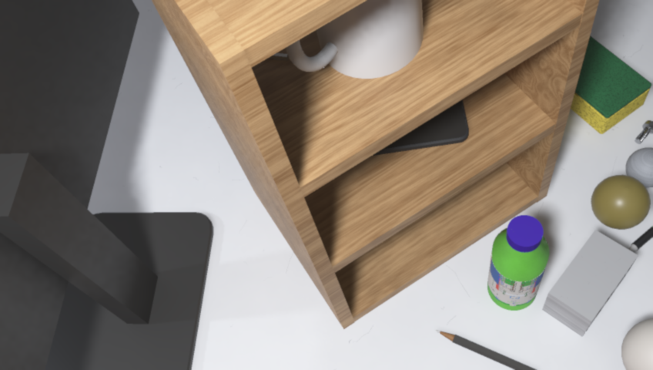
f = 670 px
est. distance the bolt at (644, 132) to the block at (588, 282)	215 mm
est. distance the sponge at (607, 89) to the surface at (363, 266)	336 mm
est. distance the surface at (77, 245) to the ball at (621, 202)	520 mm
